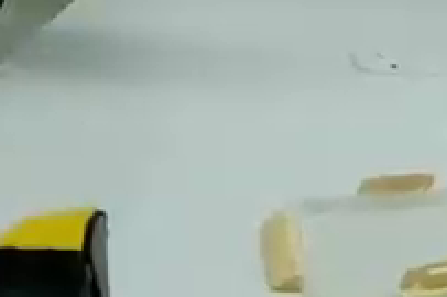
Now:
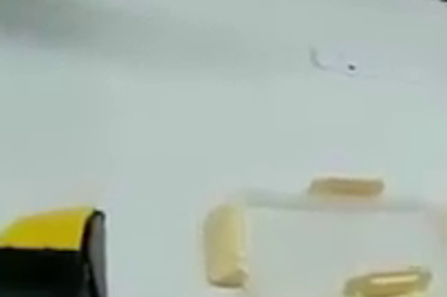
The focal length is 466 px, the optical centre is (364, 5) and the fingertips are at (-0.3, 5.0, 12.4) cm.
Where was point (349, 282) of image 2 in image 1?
[405, 275]
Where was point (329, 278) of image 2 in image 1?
[386, 274]
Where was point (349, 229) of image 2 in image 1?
[401, 225]
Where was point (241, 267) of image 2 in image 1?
[298, 272]
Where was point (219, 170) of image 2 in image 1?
[268, 181]
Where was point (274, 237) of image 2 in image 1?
[329, 240]
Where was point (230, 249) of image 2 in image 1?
[288, 256]
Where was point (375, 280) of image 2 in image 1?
[431, 271]
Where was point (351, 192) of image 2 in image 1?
[401, 188]
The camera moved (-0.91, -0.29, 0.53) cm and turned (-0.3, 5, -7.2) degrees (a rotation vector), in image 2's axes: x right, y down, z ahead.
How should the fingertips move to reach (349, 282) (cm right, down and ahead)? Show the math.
Same point in image 1: (405, 275)
Lens distortion: too large to triangulate
Estimated depth ≈ 24.3 cm
Right of the camera ≈ -0.9 cm
Down from the camera ≈ 16.6 cm
Offset = (right, down, depth) - fingertips = (-0.9, 16.6, 24.3) - (-0.3, 5.0, 12.4) = (-0.6, 11.6, 11.9) cm
Between the fingers? no
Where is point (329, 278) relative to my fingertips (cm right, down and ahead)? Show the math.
Same point in image 1: (386, 274)
Lens distortion: too large to triangulate
Estimated depth ≈ 27.1 cm
Right of the camera ≈ -2.4 cm
Down from the camera ≈ 18.2 cm
Offset = (right, down, depth) - fingertips = (-2.4, 18.2, 27.1) - (-0.3, 5.0, 12.4) = (-2.1, 13.2, 14.7) cm
Between the fingers? no
